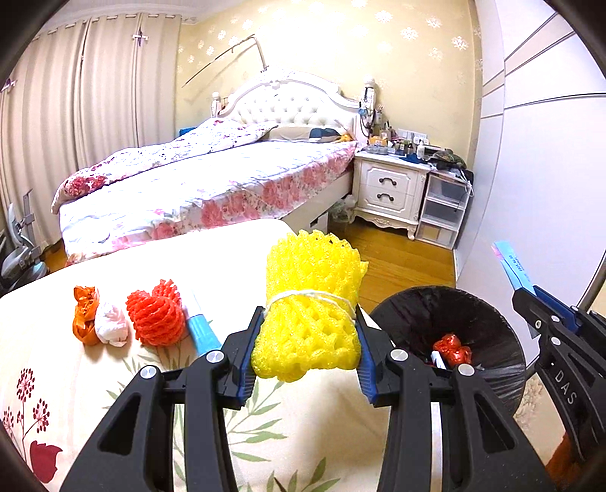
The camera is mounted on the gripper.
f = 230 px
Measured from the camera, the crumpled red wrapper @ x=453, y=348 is 0.315 meters away.
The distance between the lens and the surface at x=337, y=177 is 1.379 meters.
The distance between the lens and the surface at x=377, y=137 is 1.630 meters.
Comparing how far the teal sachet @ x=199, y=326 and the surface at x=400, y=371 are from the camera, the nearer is the surface at x=400, y=371.
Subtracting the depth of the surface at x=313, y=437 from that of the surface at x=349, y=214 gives 1.413 meters.
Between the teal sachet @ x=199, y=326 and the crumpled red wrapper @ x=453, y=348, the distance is 0.383 meters.
